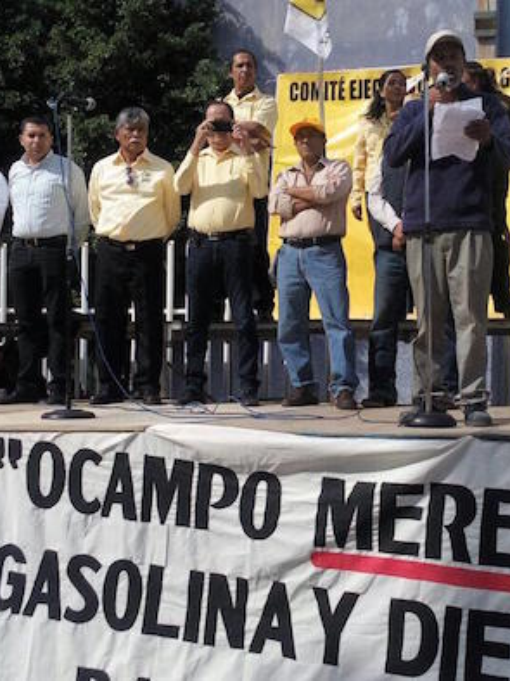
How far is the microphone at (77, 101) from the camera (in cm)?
584.6
